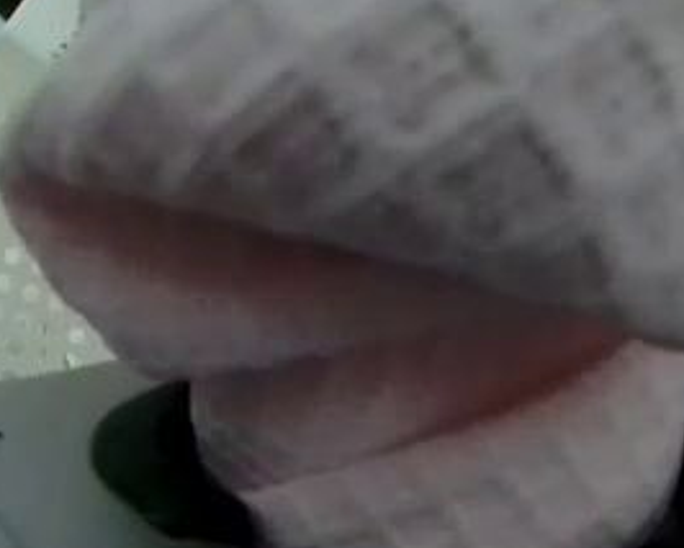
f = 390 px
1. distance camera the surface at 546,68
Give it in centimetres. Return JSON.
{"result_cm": 5}
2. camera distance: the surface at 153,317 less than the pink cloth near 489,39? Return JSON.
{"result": false}
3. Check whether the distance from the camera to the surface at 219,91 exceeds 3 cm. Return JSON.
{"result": true}
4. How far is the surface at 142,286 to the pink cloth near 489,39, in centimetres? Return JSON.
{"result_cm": 9}
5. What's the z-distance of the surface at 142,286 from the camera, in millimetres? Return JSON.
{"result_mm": 90}
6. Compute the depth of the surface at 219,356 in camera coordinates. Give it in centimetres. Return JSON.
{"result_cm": 9}
